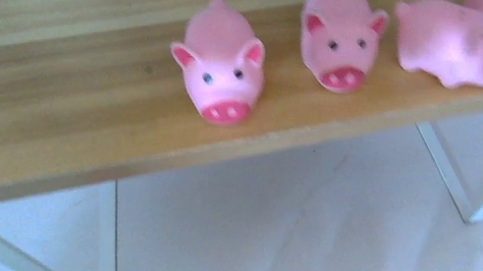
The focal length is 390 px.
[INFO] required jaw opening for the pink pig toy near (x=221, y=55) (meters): 0.032
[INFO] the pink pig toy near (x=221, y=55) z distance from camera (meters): 0.138
